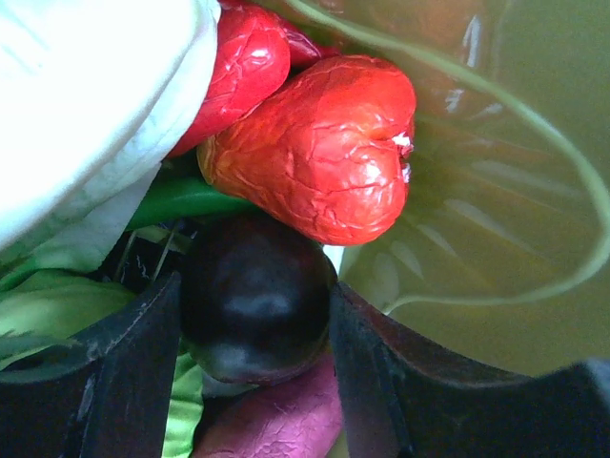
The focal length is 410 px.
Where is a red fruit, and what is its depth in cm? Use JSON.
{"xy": [308, 157], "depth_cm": 11.1}
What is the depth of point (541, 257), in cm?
10.6
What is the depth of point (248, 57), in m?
0.113
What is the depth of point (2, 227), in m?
0.077
